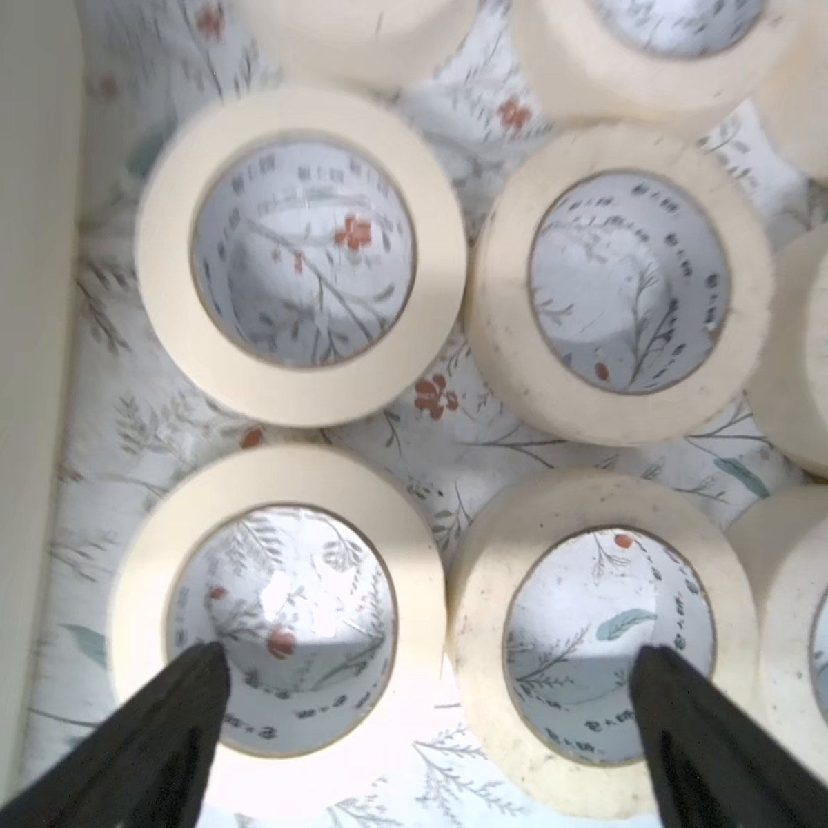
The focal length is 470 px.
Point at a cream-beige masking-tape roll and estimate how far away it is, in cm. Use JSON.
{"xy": [282, 559], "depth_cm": 19.8}
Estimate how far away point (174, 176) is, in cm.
16.7
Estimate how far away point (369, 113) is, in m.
0.176
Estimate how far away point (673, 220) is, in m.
0.194
